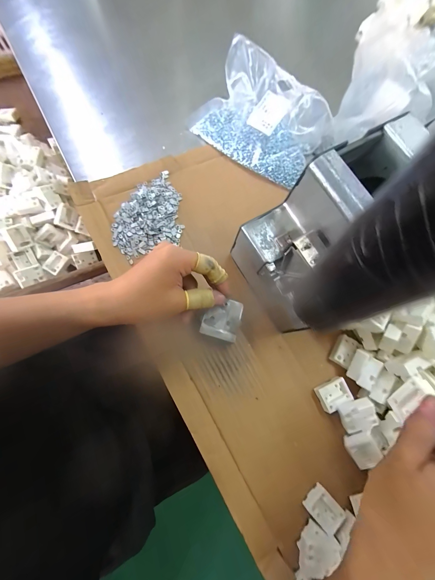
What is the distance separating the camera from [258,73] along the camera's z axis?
1.134 feet

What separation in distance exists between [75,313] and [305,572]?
1.081ft

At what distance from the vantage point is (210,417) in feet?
0.912

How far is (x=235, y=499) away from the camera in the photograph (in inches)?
10.03

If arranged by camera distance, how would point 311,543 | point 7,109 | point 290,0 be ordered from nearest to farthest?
1. point 311,543
2. point 7,109
3. point 290,0

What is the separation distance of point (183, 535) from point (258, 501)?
0.315 meters

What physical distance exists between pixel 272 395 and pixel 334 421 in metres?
0.080

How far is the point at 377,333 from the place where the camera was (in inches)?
10.97

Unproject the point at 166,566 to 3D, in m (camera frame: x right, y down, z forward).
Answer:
(-0.088, 0.475, 0.410)

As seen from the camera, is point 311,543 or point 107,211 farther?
point 107,211

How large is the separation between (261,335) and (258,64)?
15.18 inches

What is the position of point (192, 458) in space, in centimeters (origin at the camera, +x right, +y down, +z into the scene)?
(-4.1, 28.2, 39.9)

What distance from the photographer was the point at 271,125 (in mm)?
328

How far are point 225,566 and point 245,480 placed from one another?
270 millimetres

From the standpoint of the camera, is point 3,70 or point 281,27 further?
point 281,27

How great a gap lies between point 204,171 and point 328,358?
1.041ft

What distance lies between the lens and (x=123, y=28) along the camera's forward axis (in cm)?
43.0

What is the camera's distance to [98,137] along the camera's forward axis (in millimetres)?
356

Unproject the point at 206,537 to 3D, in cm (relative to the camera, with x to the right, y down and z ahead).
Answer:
(-1.9, 44.9, 43.2)

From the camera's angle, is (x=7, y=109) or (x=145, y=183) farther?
(x=7, y=109)

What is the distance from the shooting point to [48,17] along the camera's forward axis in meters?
0.399

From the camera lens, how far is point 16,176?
0.389 meters

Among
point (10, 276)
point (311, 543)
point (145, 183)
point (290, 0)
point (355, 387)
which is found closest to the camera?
point (311, 543)
